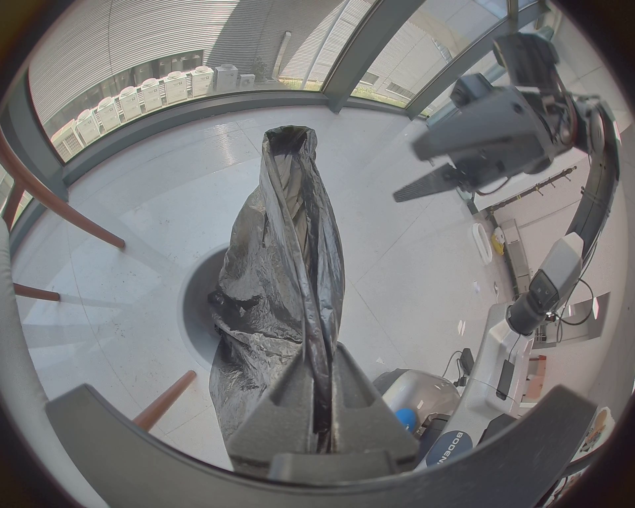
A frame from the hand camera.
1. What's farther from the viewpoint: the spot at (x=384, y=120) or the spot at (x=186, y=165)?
It's the spot at (x=384, y=120).
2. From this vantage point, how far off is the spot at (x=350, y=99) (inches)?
Depth: 38.0 inches.
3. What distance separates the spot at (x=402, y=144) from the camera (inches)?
The spot at (x=402, y=144) sits about 46.8 inches away.
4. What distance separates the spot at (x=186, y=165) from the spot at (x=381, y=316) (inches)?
Looks like 36.4 inches.
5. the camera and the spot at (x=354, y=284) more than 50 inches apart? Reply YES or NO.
NO
